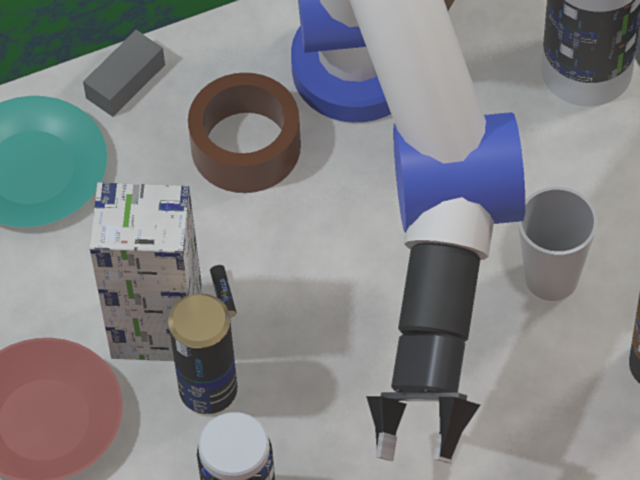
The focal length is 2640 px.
Give me the depth of the battery at (223, 288).
Answer: 2.41 metres
Please report the distance between the lens and the jar at (235, 449).
Answer: 2.21 metres
Taking depth into account, what's the distance between the block at (124, 73) and pixel (607, 189)?
Answer: 0.47 metres
What's the depth to pixel (193, 290)?
Answer: 2.32 metres
What distance separates the jar at (235, 449) from pixel (571, 251)?
Answer: 0.35 metres
What is the depth value of the block at (124, 73)?
Answer: 2.52 metres
